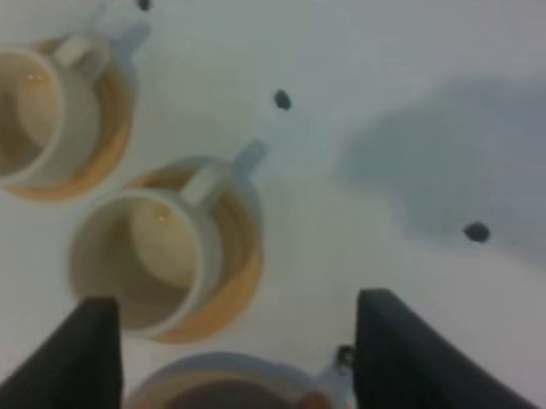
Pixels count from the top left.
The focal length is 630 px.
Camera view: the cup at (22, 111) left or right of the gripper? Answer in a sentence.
Measured against the claw, the cup at (22, 111) lies left.

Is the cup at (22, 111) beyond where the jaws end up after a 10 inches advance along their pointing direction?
no

